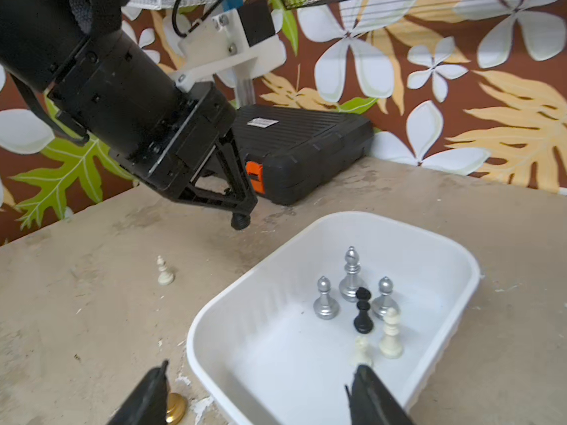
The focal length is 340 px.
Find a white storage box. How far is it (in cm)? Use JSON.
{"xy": [270, 357], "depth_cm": 31.6}
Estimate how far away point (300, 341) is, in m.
0.326
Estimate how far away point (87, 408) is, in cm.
30.2
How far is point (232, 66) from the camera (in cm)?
22.9
